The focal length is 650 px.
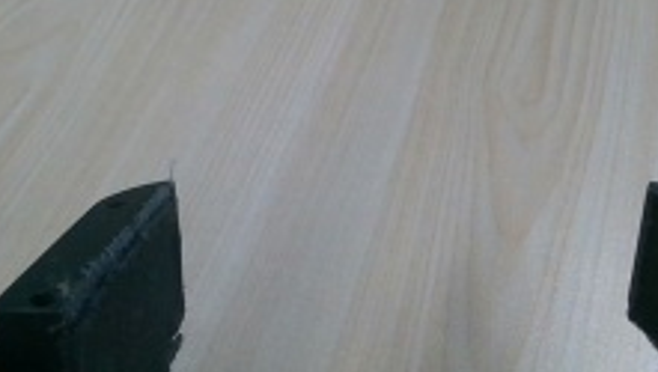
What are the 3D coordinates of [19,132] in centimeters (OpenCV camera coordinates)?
(-9.7, -1.7, 20.5)

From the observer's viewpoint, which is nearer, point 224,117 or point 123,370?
point 123,370

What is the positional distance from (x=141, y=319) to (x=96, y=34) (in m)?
0.174

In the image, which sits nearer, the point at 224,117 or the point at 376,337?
the point at 376,337

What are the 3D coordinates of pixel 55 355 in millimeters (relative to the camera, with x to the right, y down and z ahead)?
(-28, 17, 67)

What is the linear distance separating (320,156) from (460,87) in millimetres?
52

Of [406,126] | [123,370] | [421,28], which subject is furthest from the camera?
[421,28]

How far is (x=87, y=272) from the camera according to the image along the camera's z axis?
72mm

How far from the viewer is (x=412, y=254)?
0.174 meters

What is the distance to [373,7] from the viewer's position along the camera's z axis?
23.3cm

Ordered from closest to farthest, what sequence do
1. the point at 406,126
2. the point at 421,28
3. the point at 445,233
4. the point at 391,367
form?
the point at 391,367
the point at 445,233
the point at 406,126
the point at 421,28

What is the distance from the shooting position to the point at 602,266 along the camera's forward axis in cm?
16.9

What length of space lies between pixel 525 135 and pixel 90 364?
15.6 centimetres

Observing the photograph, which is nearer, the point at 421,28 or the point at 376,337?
the point at 376,337

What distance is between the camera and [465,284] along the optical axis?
0.549ft

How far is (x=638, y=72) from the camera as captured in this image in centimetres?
20.9

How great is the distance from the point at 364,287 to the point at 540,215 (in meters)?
0.054

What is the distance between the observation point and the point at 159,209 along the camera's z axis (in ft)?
0.292

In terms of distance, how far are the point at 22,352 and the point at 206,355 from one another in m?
0.096

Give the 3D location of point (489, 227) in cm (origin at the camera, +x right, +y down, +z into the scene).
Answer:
(4.4, 1.2, 17.7)

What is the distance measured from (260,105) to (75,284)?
142 millimetres

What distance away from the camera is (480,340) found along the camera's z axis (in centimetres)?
15.8

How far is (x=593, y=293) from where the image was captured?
16.4cm
